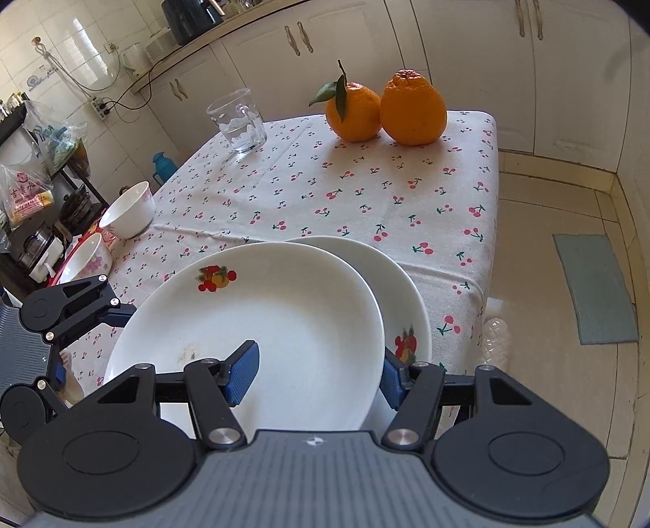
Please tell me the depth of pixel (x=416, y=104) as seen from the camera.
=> 27.3 centimetres.
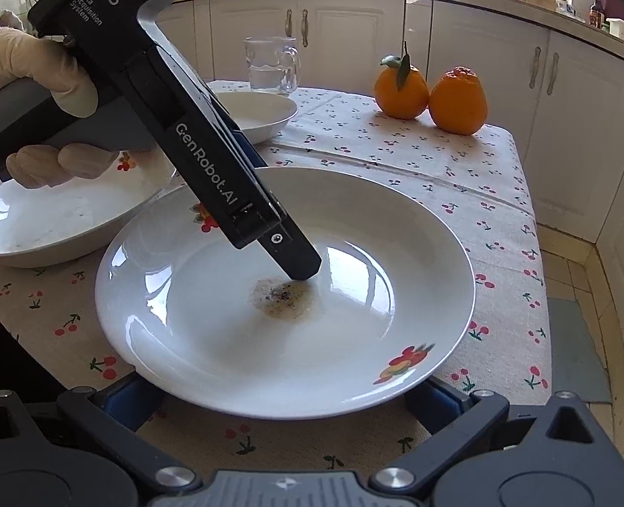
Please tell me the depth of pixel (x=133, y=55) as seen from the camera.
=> 10.4 centimetres.
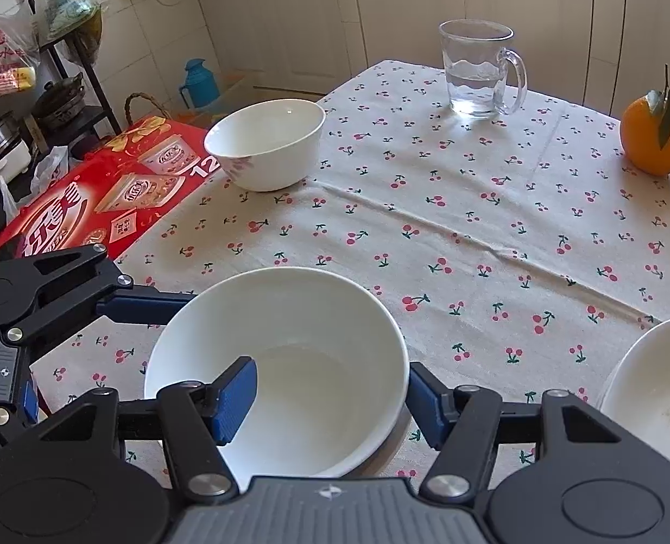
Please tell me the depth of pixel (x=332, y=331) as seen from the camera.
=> 16.9 centimetres.
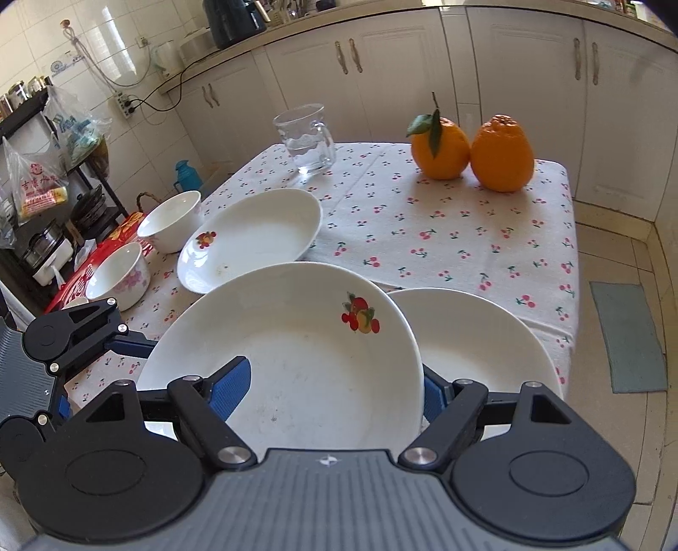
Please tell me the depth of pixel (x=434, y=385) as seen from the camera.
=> 10.9 centimetres.
